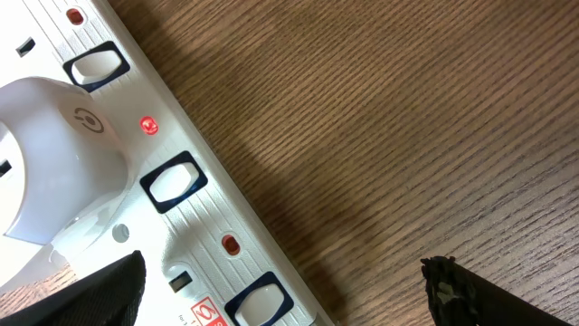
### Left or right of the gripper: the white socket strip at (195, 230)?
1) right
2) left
2) left

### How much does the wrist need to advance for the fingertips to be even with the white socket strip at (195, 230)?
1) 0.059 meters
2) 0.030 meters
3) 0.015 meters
3) 0.015 meters

